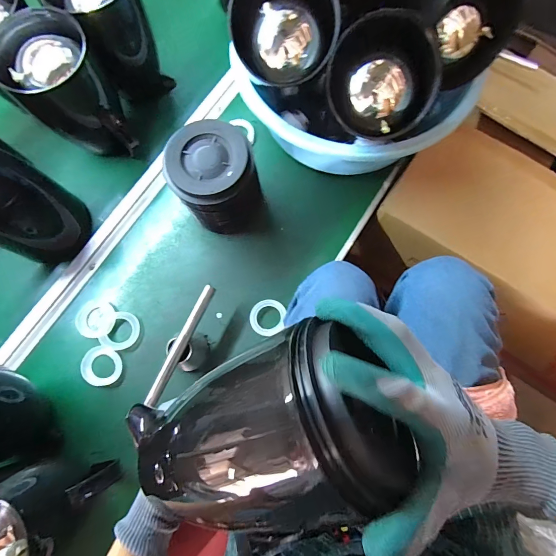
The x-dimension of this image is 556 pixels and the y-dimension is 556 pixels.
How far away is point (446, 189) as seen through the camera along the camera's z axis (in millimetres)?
588

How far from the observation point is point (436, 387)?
208mm

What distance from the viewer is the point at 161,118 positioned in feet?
2.107

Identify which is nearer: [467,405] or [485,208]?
[467,405]

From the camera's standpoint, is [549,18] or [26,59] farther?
[549,18]

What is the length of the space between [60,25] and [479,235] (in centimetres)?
72.0

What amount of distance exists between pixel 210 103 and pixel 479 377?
616 mm

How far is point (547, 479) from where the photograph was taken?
0.724 ft

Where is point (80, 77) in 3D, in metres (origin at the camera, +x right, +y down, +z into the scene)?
(-0.274, -0.278, 0.458)

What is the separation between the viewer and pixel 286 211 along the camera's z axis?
0.576 metres

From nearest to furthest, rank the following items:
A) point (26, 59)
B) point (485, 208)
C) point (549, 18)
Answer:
1. point (26, 59)
2. point (485, 208)
3. point (549, 18)

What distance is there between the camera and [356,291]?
405mm

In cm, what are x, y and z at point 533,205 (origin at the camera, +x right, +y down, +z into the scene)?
(43.4, -12.3, 55.9)

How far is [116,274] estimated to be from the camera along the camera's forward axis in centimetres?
55.0

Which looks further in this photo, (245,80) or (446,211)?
(446,211)

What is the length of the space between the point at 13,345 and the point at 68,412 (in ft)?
0.461

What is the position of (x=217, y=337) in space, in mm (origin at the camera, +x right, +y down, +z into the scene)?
(-96, 94, 523)

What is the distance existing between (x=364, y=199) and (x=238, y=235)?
0.757 feet

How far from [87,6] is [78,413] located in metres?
0.600

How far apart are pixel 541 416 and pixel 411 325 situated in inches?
60.58

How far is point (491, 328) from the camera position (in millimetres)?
389

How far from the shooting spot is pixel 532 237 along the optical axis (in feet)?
1.873

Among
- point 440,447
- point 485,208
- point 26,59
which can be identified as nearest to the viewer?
point 440,447
